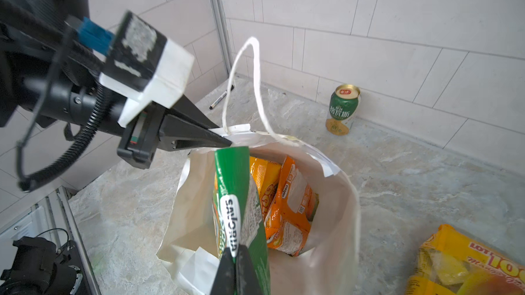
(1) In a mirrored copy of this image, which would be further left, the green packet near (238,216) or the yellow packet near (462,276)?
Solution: the yellow packet
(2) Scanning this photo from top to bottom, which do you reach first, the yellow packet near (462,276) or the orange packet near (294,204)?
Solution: the orange packet
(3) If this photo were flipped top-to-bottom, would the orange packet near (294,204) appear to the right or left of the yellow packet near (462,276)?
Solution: left
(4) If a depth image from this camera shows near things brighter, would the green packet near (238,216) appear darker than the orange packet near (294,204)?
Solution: no
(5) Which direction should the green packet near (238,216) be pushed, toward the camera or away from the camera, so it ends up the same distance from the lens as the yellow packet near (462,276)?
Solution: away from the camera
